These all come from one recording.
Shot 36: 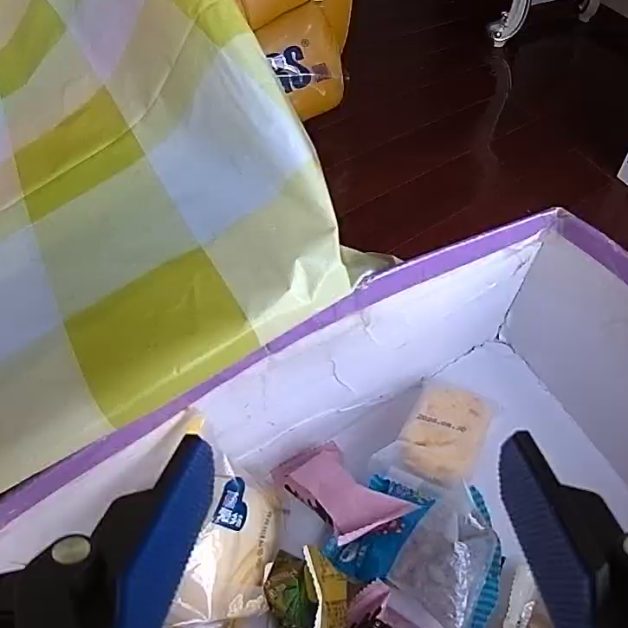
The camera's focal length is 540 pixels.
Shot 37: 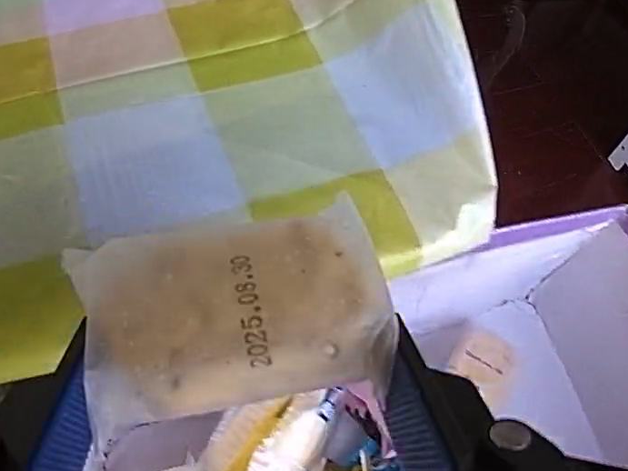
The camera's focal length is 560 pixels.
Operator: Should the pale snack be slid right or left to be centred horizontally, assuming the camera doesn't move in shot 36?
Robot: left
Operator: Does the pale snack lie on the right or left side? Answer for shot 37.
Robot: left
